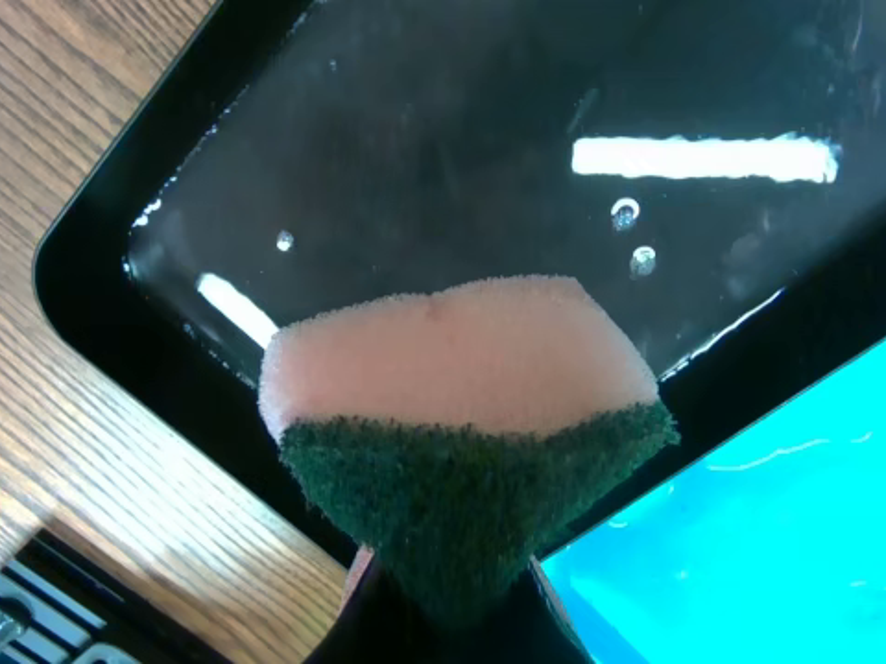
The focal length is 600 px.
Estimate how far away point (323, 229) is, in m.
0.206
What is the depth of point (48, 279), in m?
0.182
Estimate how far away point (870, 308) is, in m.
0.175
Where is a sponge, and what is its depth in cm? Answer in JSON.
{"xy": [464, 412], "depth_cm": 6.9}
